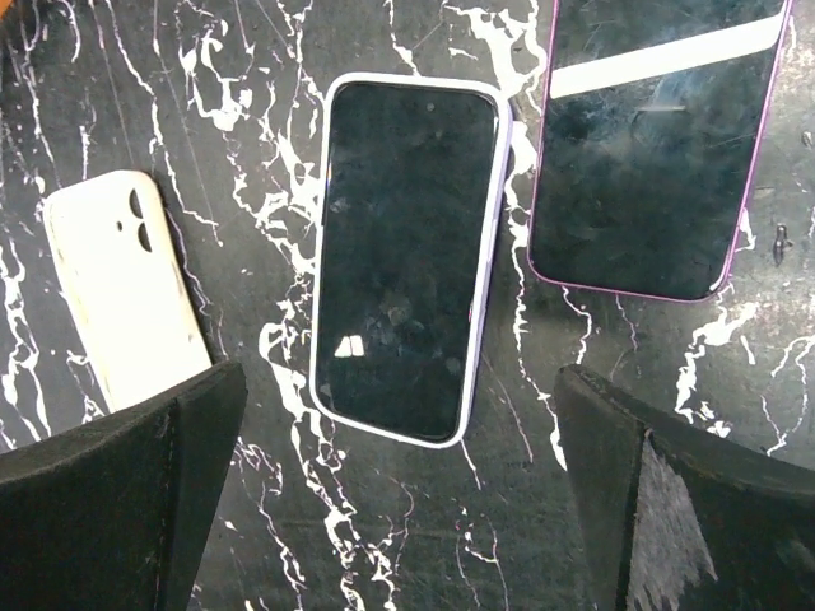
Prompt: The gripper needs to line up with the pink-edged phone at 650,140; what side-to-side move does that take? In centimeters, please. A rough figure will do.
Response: Right by 9 centimeters.

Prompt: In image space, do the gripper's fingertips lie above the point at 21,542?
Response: Yes.

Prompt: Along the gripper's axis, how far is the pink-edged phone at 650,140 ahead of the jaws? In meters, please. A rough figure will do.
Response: 0.08 meters.

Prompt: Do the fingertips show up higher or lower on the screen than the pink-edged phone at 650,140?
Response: Lower.

